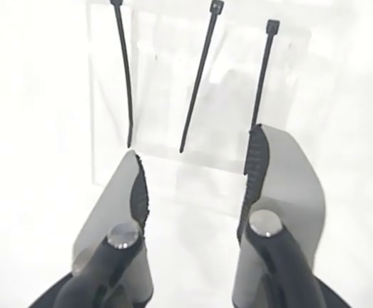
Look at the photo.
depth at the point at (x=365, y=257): 20.1 centimeters
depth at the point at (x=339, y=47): 15.2 centimeters
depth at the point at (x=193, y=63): 17.7 centimeters
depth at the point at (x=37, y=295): 32.6 centimeters
